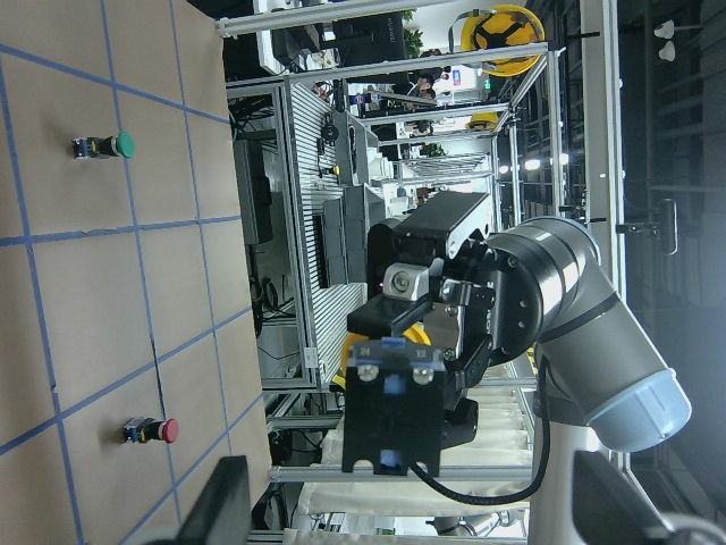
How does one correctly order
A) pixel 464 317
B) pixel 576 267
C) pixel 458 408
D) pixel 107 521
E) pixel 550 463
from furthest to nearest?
pixel 107 521 > pixel 550 463 > pixel 576 267 > pixel 458 408 > pixel 464 317

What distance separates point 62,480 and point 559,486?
1.920 ft

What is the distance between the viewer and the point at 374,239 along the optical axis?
0.34 meters

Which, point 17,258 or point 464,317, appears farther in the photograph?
point 17,258

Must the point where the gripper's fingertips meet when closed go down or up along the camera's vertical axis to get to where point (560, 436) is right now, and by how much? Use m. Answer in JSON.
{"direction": "down", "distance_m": 0.070}

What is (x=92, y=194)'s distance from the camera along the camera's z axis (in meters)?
0.70

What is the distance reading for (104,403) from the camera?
2.355ft

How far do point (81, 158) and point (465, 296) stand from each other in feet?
1.99

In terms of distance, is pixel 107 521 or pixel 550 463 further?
pixel 107 521

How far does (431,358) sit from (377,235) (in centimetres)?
10.6

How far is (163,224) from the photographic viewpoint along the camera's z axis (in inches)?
33.25

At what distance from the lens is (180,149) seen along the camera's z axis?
0.89 metres

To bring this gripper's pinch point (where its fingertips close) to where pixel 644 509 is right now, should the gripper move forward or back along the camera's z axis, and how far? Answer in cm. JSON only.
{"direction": "back", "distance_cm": 4.8}

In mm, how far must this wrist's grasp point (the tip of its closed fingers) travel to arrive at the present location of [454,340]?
128

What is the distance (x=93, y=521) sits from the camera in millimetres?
694

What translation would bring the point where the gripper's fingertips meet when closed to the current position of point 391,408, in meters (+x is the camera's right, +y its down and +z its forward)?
(0.000, 0.007, 0.093)

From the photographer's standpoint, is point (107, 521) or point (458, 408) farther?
point (107, 521)

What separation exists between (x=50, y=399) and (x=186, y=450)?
0.31 m

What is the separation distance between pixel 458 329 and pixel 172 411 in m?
0.71

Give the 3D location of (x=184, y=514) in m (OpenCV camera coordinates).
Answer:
(-0.311, 0.412, 0.886)

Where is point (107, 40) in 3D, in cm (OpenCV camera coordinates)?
(-37.1, -32.9, 74.3)

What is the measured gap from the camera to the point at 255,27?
3.351ft

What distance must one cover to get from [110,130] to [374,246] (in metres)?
0.57

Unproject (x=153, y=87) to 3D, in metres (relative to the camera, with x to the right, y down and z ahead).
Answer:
(-0.340, -0.291, 0.831)

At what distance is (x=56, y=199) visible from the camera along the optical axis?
0.65 m

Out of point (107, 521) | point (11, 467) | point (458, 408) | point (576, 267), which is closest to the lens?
point (458, 408)

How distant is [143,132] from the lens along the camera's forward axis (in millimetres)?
803
